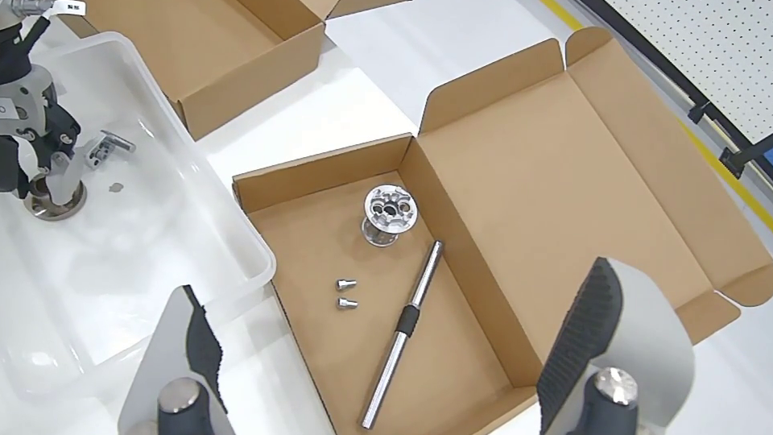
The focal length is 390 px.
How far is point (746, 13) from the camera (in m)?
1.35
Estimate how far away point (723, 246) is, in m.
0.41
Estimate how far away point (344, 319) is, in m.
0.41
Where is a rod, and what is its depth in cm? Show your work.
Pixel: (408, 318)
Edge pixels: (367, 428), (437, 240)
Size in the image = sqrt((437 - 367)**2 + (428 - 240)**2) = 201 px
Actual size ~ 21.2 cm
Depth = focal length * actual size / size in the image = 390 * 21.2 / 201 = 41.1 cm
